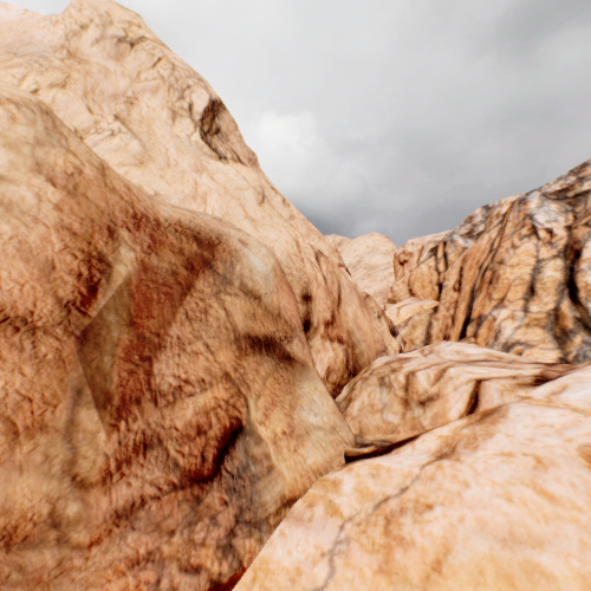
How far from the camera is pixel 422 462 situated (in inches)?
196

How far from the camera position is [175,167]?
1046cm

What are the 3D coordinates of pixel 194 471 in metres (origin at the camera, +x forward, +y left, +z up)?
(4.58, 1.17, -2.05)

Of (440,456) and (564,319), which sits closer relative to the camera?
(440,456)

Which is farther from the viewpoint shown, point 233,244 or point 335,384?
point 335,384

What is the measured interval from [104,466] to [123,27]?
14329 millimetres

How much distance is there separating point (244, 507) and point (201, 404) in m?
1.41

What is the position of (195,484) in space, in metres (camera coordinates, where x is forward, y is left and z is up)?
(4.52, 1.14, -2.18)

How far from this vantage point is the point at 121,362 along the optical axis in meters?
4.37

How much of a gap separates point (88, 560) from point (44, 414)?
1493 mm

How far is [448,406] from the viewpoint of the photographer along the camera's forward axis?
20.7 ft

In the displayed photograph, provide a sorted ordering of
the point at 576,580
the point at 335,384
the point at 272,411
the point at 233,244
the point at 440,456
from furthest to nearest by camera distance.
the point at 335,384
the point at 233,244
the point at 272,411
the point at 440,456
the point at 576,580

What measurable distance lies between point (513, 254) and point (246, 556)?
18133 millimetres

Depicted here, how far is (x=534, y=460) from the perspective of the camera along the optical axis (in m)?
3.93

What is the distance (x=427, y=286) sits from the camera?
3567 cm

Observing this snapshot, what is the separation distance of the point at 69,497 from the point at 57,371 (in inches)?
46.2

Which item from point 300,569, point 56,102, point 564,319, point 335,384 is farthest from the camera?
point 564,319

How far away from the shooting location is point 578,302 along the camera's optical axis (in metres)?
13.8

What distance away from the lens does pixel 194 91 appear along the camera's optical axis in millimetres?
12951

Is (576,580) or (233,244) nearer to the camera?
(576,580)

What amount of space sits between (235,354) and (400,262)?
40.3 m

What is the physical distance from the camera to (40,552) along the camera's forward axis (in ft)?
11.9

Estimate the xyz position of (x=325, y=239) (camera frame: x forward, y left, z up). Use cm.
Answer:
(1520, -126, 228)
